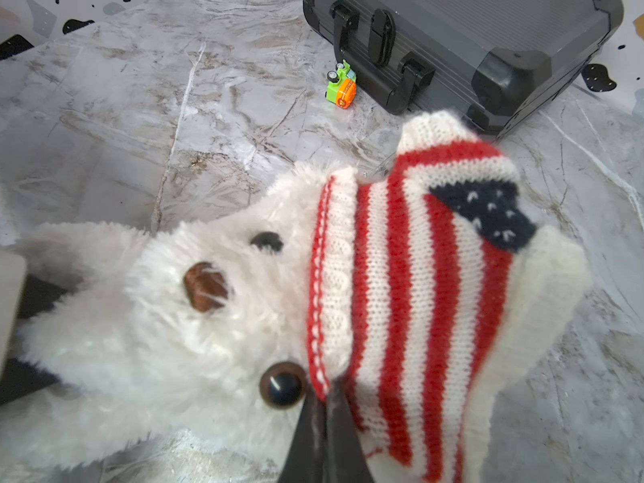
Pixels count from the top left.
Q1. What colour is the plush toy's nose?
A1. Brown

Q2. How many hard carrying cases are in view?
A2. One

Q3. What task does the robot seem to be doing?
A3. Picking up a stuffed animal

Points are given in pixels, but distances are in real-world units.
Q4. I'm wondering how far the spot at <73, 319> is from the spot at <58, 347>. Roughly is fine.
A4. 1 cm

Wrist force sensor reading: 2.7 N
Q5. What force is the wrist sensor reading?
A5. 2.7 N

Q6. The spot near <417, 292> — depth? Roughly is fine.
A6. 9 cm

